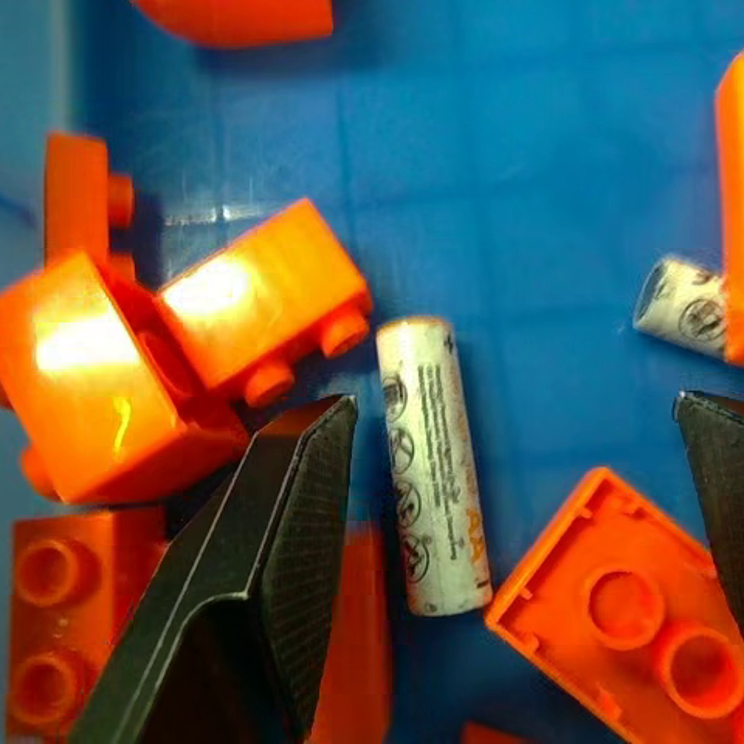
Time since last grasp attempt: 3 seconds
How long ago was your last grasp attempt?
My last grasp attempt was 3 seconds ago.
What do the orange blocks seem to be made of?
Shiny plastic
I'd like to know the width of the battery at (434, 465).
The real width of the battery at (434, 465) is roughly 14 mm.
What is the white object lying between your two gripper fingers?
It is an AA battery.
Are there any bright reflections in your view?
Yes, glare on the orange blocks at the left
